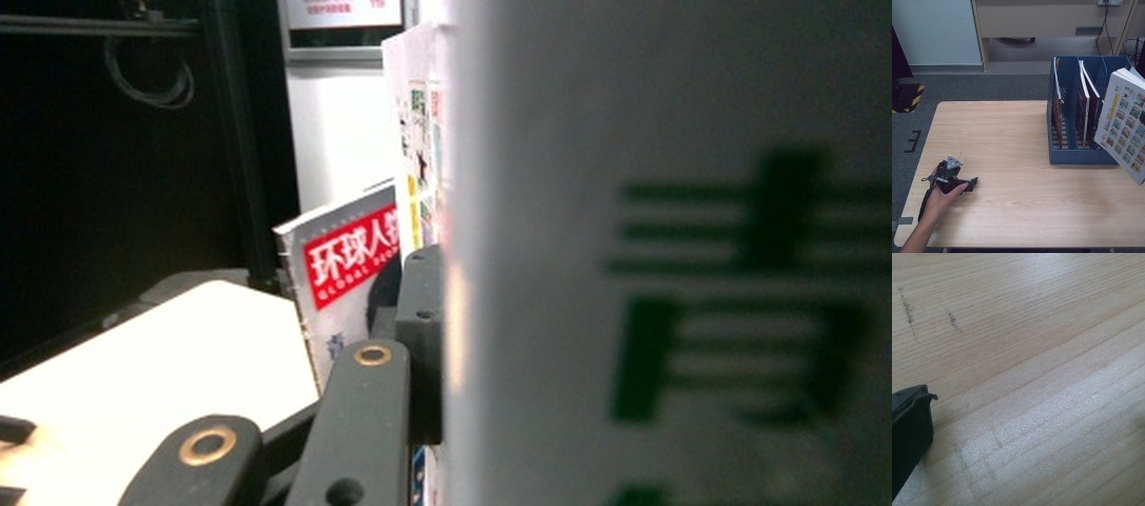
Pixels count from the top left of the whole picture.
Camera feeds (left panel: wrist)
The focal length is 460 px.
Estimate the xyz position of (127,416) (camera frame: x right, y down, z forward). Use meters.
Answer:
(-0.361, 0.186, 0.516)

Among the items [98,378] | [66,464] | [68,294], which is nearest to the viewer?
[66,464]

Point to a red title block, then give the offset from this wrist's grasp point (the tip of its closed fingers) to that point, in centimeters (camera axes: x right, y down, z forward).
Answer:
(352, 258), offset (-7.8, -0.2, 23.3)

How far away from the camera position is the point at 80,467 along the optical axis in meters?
0.456

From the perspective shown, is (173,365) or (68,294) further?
(68,294)

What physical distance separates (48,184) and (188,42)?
0.624 m

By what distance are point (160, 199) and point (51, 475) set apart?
4.658ft

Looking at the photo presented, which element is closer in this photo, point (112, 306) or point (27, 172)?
point (27, 172)

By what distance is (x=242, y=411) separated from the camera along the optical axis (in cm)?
52.1

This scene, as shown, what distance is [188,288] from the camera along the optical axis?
1830 mm

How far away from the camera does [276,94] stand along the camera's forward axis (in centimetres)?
160.3

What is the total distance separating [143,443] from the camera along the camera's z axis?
48.1 centimetres

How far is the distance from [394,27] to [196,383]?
1369 mm

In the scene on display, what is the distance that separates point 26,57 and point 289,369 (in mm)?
1287

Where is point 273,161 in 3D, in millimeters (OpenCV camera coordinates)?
(-642, -341, 1704)

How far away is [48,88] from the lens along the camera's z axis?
1270 mm

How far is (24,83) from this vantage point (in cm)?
121.9

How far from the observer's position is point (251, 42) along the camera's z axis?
1544mm
